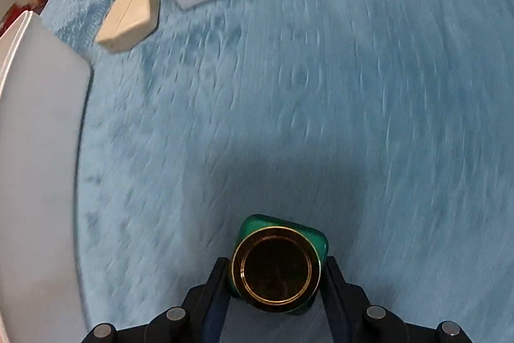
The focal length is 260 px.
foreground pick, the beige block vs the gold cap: the gold cap
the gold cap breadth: 0.034 metres
